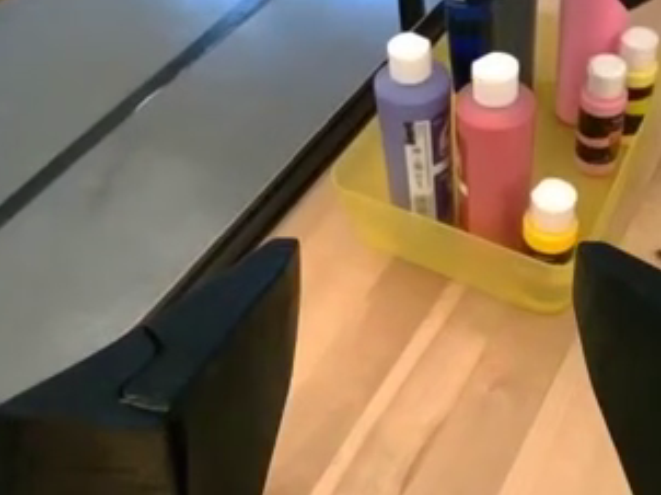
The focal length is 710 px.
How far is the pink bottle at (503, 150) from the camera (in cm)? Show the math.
Real size ≈ 4.5 cm
Edges: (458, 150), (532, 150)
Apparent size = 532 − 458 = 74 px
Distance from the camera = focal length × real size ÷ apparent size = 710 × 4.5 ÷ 74 = 43.2 cm
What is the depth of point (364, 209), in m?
0.496
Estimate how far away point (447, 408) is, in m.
0.442
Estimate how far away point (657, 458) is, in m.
0.081
